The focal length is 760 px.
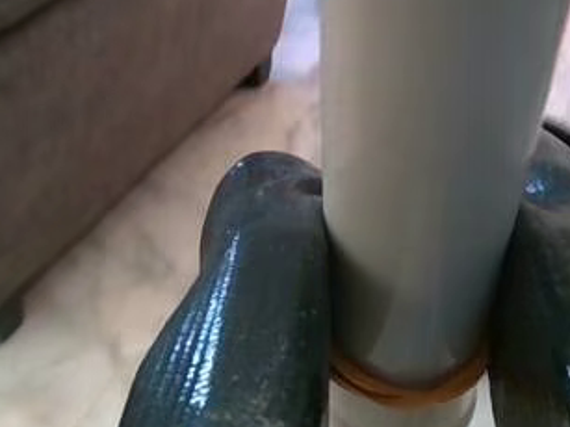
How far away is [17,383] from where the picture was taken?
1.078 m

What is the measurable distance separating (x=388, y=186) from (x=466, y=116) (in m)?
0.010

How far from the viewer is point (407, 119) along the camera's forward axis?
0.211 ft

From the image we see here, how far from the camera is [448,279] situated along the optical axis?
0.077m

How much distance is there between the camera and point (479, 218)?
0.236ft

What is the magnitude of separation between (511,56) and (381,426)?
5.2 cm

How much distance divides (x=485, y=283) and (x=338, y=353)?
0.067 feet

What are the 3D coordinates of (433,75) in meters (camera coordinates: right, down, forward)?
(0.012, -0.011, 0.061)

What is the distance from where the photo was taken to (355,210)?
75mm

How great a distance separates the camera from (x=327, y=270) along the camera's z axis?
0.077 meters

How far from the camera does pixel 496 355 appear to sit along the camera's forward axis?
83 mm

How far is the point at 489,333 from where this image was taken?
0.086 metres

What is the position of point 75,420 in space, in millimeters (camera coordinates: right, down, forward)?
(-267, 263, 1027)

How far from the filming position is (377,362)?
88 millimetres

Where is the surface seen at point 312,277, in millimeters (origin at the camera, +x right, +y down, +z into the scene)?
(3, 6, 73)

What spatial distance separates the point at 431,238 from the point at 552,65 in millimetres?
20
